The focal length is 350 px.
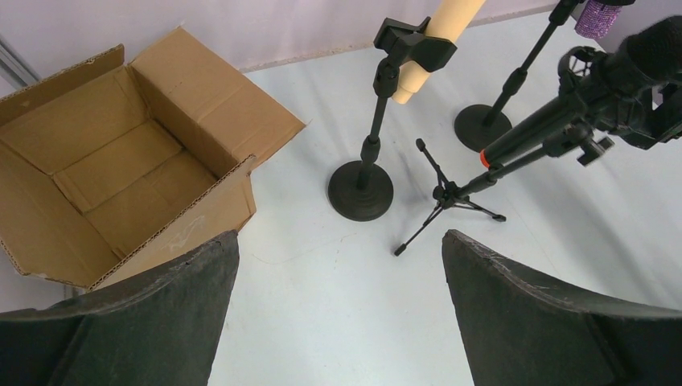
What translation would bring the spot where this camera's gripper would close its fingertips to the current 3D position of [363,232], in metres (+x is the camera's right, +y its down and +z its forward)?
(0.034, 0.044, 0.409)

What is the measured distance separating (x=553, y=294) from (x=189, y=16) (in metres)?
0.69

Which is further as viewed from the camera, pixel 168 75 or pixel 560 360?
pixel 168 75

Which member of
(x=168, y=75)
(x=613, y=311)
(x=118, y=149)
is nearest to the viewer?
(x=613, y=311)

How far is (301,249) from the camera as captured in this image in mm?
539

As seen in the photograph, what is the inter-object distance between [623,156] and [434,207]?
0.40 meters

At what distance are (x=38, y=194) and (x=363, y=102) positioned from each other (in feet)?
1.73

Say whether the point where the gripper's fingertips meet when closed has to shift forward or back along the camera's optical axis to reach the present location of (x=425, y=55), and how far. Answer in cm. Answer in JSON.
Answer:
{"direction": "forward", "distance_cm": 19.1}

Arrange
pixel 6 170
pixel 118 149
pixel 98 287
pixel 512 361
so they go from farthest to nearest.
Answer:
pixel 118 149
pixel 6 170
pixel 98 287
pixel 512 361

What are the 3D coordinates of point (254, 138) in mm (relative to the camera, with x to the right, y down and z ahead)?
(-122, -75, 473)

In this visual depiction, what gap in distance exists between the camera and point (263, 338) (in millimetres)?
478

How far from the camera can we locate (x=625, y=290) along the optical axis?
0.54 metres

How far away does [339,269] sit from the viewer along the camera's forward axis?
52.9 cm

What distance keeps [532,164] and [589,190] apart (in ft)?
0.36

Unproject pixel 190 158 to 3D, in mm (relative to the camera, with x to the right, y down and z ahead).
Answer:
(-263, -61, 591)

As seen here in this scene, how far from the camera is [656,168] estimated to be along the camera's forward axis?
0.65m

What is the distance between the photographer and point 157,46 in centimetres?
54.1

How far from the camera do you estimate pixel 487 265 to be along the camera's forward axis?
10.2cm

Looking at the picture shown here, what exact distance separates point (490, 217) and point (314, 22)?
19.78 inches

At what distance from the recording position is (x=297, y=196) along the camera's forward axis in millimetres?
579

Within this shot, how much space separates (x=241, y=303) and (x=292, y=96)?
1.297 feet

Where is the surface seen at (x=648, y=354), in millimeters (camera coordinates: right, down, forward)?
(47, 25, 52)

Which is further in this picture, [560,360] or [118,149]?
[118,149]

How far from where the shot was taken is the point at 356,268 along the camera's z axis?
1.742 ft

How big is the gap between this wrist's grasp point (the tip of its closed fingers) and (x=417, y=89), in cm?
27.9

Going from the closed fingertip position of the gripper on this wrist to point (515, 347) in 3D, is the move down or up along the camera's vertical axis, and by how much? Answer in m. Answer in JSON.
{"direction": "down", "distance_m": 0.020}

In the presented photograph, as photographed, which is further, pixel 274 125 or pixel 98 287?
pixel 274 125
